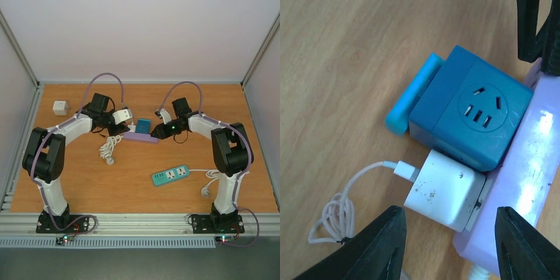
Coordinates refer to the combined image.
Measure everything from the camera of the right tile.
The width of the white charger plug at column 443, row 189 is forty millimetres.
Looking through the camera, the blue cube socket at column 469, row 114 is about one hundred thirty-five millimetres away.
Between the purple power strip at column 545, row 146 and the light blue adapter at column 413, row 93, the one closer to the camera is the purple power strip.
